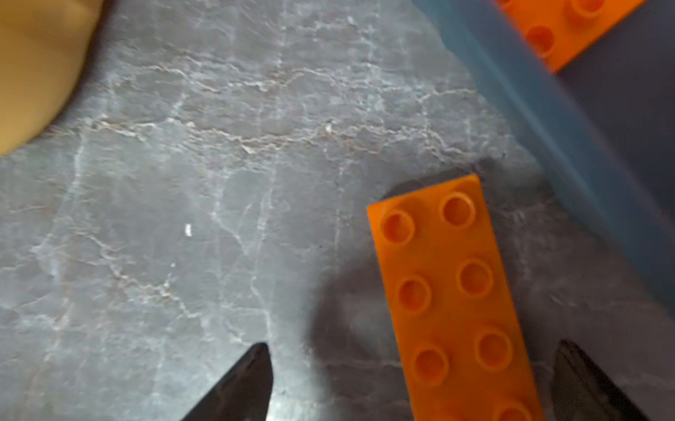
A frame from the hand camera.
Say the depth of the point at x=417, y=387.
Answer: 3.9in
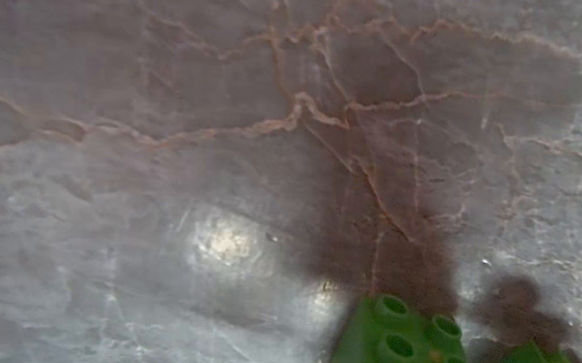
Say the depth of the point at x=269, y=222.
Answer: 4.3in
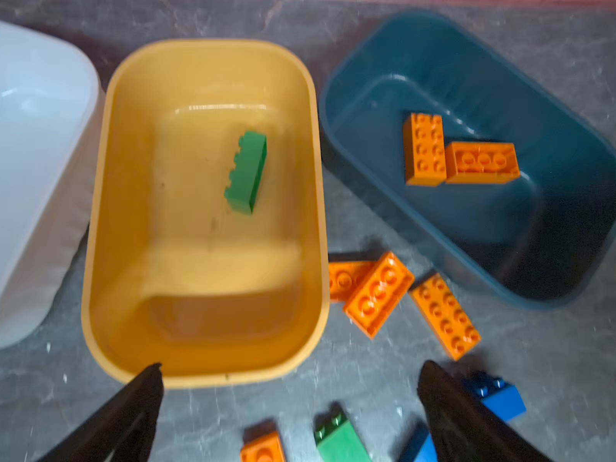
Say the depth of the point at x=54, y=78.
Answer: 9.0in
